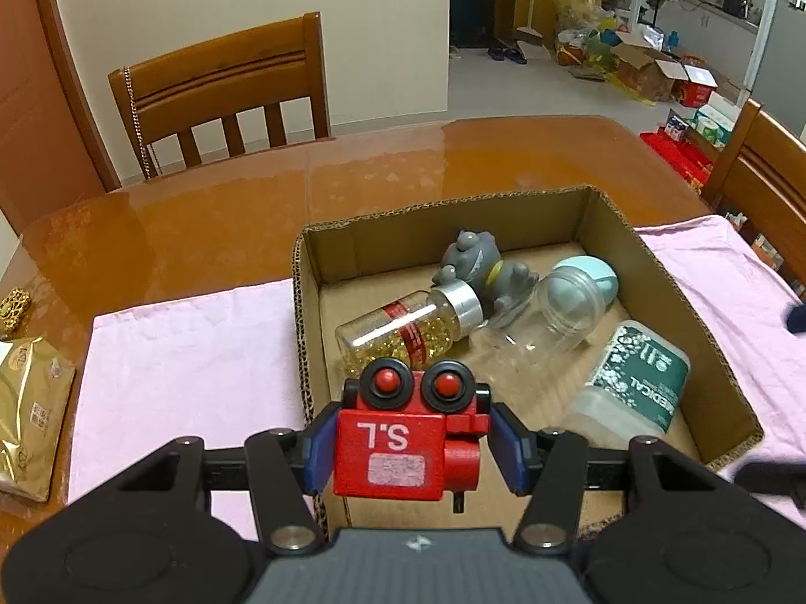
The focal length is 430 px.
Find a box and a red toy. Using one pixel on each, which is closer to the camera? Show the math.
Box: at (650, 72), depth: about 230.2 cm
Red toy: at (409, 430), depth: about 12.6 cm
Compare the depths: 12.6 < 230.2
Closer to the camera: red toy
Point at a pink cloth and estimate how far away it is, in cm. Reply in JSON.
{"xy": [752, 335], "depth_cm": 31.2}
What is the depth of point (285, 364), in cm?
30.8
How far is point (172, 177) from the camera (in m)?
0.486
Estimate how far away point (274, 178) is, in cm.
46.7
